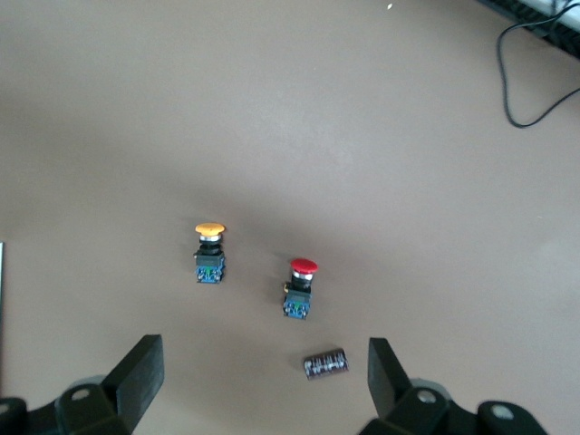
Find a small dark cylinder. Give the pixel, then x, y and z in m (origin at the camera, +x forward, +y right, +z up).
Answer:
[324,363], at (0.505, 0.047, -0.209)

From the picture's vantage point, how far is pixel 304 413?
1.761ft

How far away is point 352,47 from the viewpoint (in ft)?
1.51

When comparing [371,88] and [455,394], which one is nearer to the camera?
[371,88]

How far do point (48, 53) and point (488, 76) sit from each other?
1.947ft

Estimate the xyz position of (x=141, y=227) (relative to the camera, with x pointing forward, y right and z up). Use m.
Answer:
(0.504, -0.217, -0.013)

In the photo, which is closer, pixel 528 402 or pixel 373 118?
pixel 373 118

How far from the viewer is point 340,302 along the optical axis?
510mm

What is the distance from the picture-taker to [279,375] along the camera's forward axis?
1.736ft

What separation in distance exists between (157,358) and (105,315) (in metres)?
0.45

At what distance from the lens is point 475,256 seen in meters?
0.49

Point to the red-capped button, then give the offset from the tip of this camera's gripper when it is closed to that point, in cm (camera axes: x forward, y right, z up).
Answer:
(301, 288), offset (32.1, 2.3, -3.7)

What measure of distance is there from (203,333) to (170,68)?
38.1cm

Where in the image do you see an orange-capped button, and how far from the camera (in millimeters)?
(210, 251), 478 millimeters

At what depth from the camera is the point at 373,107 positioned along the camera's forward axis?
0.47 metres

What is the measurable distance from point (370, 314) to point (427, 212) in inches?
6.62

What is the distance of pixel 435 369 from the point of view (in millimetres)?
519

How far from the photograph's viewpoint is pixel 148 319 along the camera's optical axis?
1.718 feet

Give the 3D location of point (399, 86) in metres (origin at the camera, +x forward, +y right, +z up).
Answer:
(0.465, 0.142, 0.176)
